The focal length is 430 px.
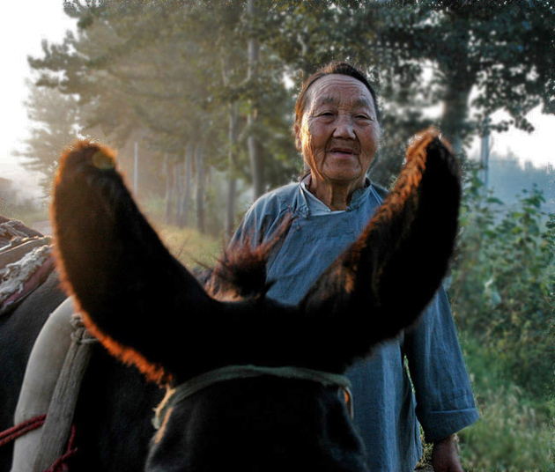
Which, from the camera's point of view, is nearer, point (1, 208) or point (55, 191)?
point (55, 191)

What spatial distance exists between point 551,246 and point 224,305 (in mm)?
4346

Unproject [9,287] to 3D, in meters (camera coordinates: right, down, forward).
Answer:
(-1.10, 0.21, 1.77)

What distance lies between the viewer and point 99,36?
1082 centimetres

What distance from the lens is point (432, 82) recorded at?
5.17 m

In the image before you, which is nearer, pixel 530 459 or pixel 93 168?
pixel 93 168

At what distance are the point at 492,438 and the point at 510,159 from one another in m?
2.82

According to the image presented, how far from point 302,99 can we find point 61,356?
1.65m

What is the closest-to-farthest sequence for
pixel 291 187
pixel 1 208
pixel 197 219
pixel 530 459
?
pixel 291 187
pixel 1 208
pixel 530 459
pixel 197 219

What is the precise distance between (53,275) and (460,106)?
4458 mm

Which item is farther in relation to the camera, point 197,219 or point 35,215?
point 197,219

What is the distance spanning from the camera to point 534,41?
4.79m

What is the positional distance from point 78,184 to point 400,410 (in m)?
1.76

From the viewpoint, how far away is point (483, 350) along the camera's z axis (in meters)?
5.66

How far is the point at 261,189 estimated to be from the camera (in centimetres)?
625

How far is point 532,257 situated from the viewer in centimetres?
568

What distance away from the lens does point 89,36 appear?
11.2m

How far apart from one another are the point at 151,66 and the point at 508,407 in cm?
1270

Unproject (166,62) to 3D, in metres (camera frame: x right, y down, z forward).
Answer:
(-3.31, -5.17, 12.90)

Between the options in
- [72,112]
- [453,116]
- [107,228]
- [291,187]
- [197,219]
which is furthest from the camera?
[197,219]

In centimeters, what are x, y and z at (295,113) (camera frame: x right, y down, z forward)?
(10, -69, 245)

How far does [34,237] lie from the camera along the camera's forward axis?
227 centimetres

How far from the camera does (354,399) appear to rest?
72.6 inches
